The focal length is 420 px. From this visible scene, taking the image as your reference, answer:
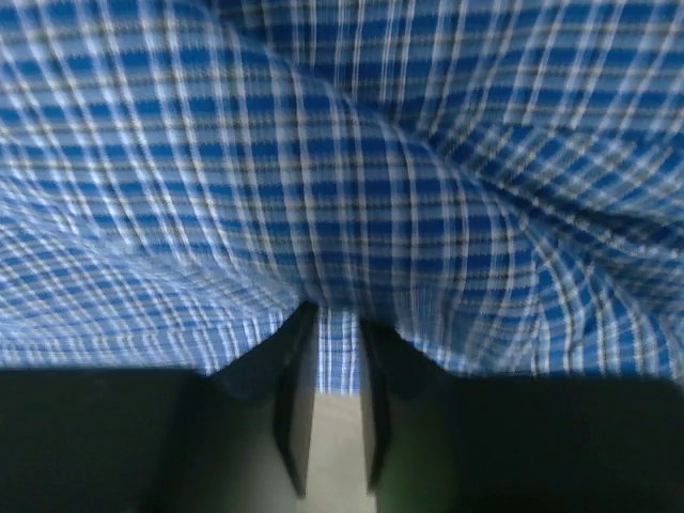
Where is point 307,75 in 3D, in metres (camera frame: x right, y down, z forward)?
(-0.008, -0.041, 0.094)

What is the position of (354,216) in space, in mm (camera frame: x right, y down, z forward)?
(3, -10, 109)

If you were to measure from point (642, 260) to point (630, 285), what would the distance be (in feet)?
0.034

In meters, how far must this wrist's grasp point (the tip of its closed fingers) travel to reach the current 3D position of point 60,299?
0.101

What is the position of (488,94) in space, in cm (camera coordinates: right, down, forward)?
(3.5, -3.9, 10.0)

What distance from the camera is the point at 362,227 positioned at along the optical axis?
0.111m

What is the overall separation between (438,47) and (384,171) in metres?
0.030

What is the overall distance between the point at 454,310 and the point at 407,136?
0.174 feet

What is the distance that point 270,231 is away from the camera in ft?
0.366

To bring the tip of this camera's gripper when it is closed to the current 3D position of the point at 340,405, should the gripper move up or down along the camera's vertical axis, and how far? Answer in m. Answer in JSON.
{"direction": "down", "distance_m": 0.055}

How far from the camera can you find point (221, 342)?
0.166 metres

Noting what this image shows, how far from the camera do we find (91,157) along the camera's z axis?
0.335ft

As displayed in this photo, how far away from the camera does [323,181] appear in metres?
0.104

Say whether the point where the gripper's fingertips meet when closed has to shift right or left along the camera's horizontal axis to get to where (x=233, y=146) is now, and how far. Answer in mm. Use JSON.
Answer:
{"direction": "left", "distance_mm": 23}

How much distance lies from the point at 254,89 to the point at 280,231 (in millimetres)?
36

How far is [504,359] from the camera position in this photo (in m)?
0.134

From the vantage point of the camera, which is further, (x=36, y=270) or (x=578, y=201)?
(x=36, y=270)

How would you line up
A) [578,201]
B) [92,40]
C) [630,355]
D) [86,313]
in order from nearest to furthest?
[92,40] < [578,201] < [630,355] < [86,313]

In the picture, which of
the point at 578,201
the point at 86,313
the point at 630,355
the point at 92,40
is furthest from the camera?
the point at 86,313

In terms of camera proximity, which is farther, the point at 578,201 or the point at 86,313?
the point at 86,313

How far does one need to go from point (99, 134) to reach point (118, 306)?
0.259 ft

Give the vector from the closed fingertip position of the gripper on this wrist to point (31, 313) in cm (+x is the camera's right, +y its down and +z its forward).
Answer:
(-11.4, 0.4, 0.6)

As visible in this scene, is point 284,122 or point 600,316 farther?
point 600,316

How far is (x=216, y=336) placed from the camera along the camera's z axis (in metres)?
0.165

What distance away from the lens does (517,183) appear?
109 mm

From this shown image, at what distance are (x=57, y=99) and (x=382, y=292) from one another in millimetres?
93

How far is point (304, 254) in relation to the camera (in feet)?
0.380
